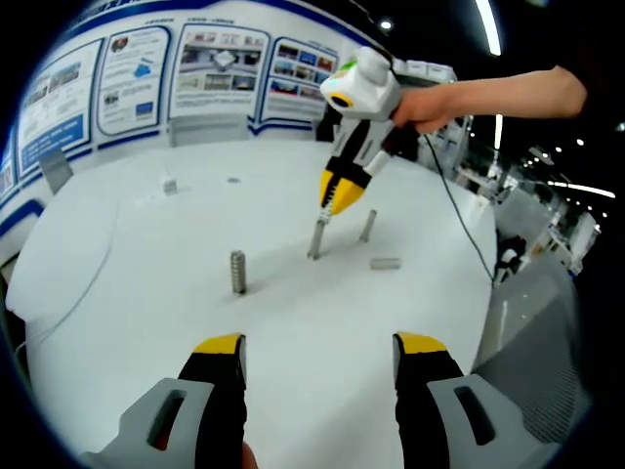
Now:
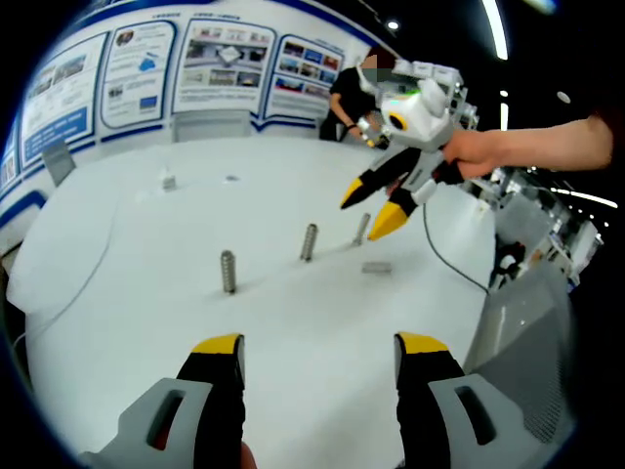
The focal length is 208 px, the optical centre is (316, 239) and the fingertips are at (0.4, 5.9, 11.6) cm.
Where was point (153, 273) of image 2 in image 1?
[158, 276]
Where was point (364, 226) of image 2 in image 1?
[371, 222]
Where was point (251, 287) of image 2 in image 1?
[260, 287]
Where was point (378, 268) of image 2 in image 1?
[386, 264]
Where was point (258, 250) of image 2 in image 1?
[265, 249]
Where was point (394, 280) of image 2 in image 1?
[402, 275]
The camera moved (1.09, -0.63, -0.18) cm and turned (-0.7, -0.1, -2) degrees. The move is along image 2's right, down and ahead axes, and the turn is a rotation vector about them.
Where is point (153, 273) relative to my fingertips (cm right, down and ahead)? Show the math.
Same point in image 1: (158, 276)
Lens distortion: too large to triangulate
Estimated depth ≈ 20.9 cm
Right of the camera ≈ -21.3 cm
Down from the camera ≈ 4.5 cm
Offset = (right, down, depth) − fingertips = (-21.3, 4.5, 20.9) − (0.4, 5.9, 11.6) = (-21.7, -1.4, 9.3) cm
Between the fingers? no
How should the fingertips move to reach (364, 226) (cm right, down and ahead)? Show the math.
Same point in image 1: (371, 222)
Lens distortion: small
Corrected for the turn = (371, 222) rotated by (0.7, 0.1, 2) degrees = (372, 221)
Parallax in x = 372 − 364 = 8 px, too small to triangulate
Estimated depth ≈ 34.4 cm
Right of the camera ≈ 8.2 cm
Down from the camera ≈ -2.2 cm
Offset = (right, down, depth) − fingertips = (8.2, -2.2, 34.4) − (0.4, 5.9, 11.6) = (7.8, -8.1, 22.8) cm
Between the fingers? no
